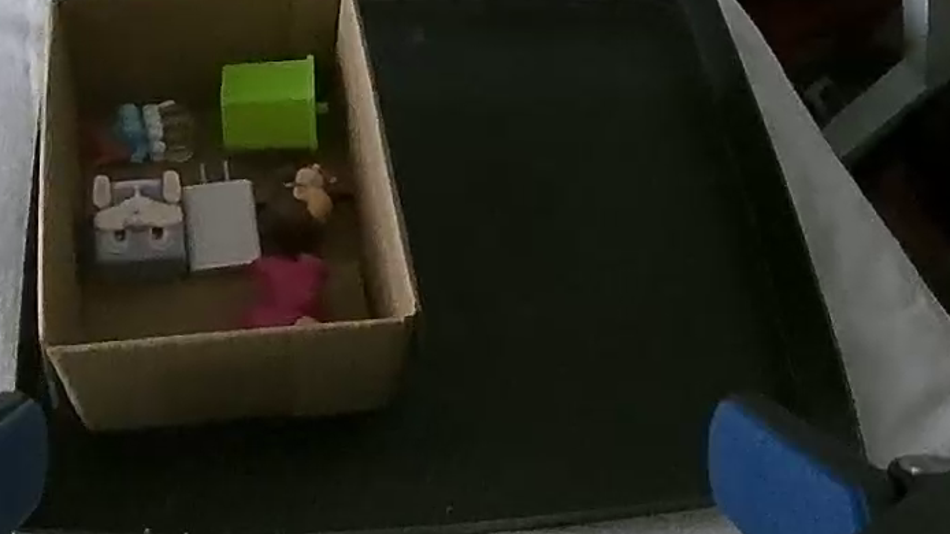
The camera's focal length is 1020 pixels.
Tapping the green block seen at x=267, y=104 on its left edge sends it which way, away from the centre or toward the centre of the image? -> toward the centre
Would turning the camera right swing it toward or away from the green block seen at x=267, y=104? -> away from
